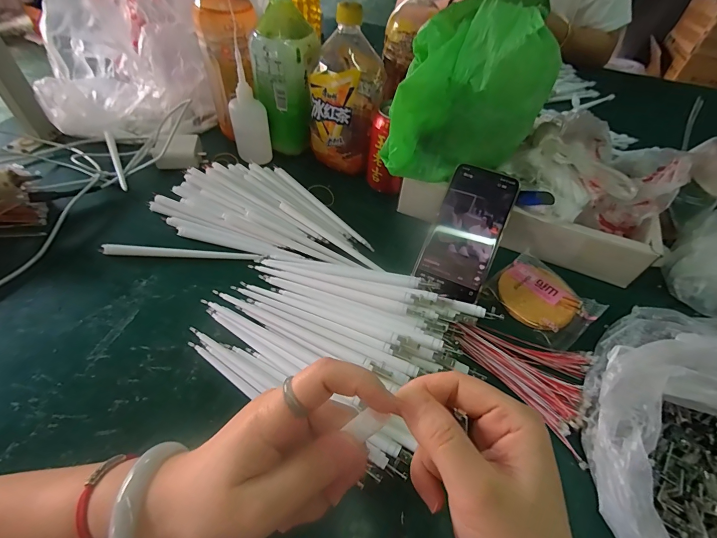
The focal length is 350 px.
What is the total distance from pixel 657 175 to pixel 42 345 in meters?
0.698

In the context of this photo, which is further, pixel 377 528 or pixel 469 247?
pixel 469 247

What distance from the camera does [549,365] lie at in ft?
1.172

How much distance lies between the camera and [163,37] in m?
0.505

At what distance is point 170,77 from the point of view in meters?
0.533

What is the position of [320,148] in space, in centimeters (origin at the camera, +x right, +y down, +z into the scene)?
(-5.6, -17.8, 52.5)

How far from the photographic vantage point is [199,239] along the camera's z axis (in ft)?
1.423

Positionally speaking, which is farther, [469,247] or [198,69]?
[198,69]

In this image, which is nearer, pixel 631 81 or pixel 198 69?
pixel 198 69

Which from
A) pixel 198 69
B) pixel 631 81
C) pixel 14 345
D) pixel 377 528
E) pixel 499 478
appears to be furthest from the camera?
pixel 631 81

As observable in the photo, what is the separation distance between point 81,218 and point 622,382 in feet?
1.979

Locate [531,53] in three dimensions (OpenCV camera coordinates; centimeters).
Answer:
(14.9, -18.6, 30.6)

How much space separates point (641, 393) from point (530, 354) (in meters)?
0.094

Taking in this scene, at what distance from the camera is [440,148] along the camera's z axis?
440 mm

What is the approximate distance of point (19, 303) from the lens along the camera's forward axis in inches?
14.54

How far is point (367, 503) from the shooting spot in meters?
0.275

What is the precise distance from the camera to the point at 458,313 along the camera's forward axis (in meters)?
0.367

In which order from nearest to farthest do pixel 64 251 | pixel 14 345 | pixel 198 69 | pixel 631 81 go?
pixel 14 345
pixel 64 251
pixel 198 69
pixel 631 81

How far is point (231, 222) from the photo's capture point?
43.7cm

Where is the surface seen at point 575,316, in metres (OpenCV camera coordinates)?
(0.243, 0.053, 0.397)

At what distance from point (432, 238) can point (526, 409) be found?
0.265 m

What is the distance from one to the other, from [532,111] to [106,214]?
0.525 meters

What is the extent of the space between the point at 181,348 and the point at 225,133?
0.388 metres
